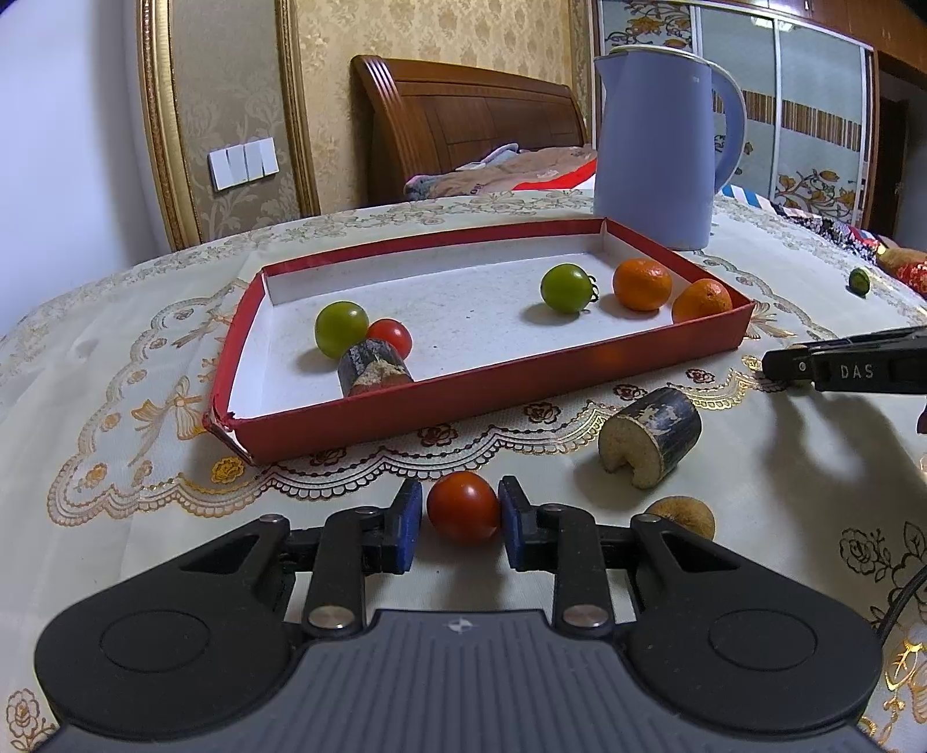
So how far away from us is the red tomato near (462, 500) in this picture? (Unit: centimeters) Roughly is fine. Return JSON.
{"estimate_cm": 14}
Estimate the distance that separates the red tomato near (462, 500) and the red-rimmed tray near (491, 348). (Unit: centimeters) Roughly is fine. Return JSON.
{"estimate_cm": 14}
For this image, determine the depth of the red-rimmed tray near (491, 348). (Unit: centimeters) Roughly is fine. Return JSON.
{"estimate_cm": 27}
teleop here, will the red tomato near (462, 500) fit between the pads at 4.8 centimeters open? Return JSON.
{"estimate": true}
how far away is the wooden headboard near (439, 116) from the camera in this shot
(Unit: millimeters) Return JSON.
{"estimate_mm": 1235}
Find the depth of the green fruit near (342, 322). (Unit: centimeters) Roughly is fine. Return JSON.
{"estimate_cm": 24}
